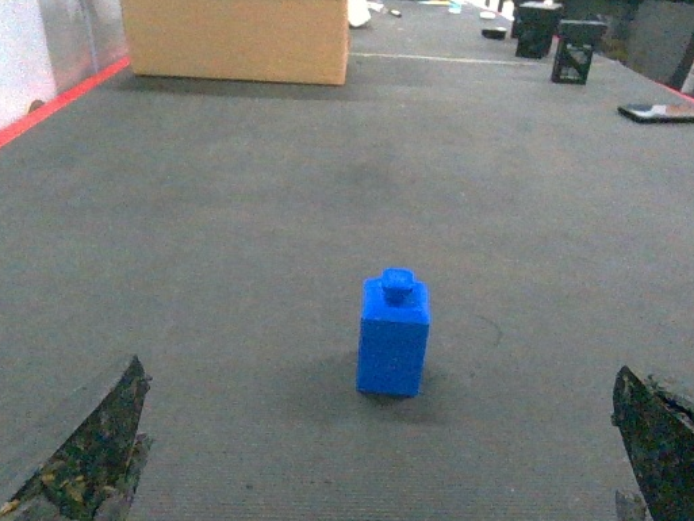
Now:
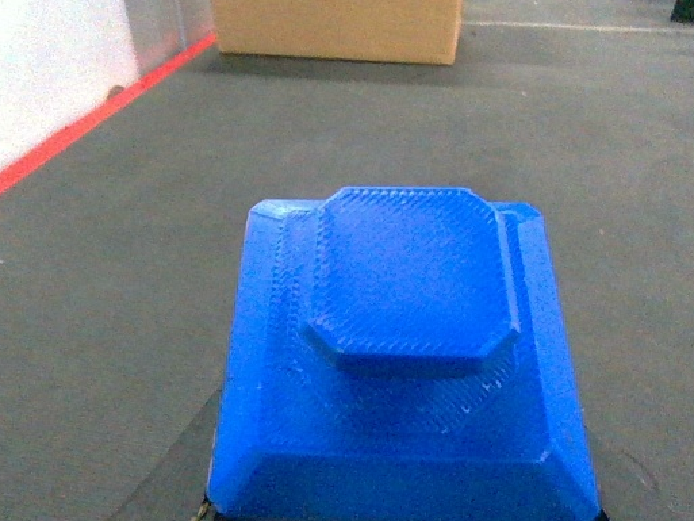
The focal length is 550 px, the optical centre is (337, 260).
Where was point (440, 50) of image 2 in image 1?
[332, 73]
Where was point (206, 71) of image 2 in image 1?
[122, 89]
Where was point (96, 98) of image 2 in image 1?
[19, 110]
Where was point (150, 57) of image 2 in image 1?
[67, 77]
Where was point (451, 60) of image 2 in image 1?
[341, 81]
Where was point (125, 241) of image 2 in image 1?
[76, 214]
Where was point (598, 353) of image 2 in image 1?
[462, 264]
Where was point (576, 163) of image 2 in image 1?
[445, 152]
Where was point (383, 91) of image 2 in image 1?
[285, 104]
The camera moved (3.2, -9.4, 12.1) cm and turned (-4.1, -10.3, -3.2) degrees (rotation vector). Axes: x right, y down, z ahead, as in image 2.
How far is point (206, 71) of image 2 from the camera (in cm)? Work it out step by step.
In image 1: (122, 89)
Lens distortion: small
Corrected for the turn = (122, 89) rotated by (4.1, 10.3, 3.2) degrees = (236, 46)
Parallax in x = 236 - 206 = 30 px
Pixels from centre = 236 - 337 = -101 px
Depth = (focal length * move right - pixels from centre * move ahead) / parallax = (550 * 3.2 - (-101) * 12.1) / 30 = (1760 - (-1222.1)) / 30 = 2982.1 / 30 = 99.4 cm
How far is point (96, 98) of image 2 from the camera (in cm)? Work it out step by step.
In image 1: (19, 110)
Lens distortion: small
Corrected for the turn = (19, 110) rotated by (4.1, 10.3, 3.2) degrees = (143, 67)
Parallax in x = 143 - 96 = 47 px
Pixels from centre = 143 - 337 = -194 px
Depth = (focal length * move right - pixels from centre * move ahead) / parallax = (550 * 3.2 - (-194) * 12.1) / 47 = (1760 - (-2347.4)) / 47 = 4107.4 / 47 = 87.4 cm
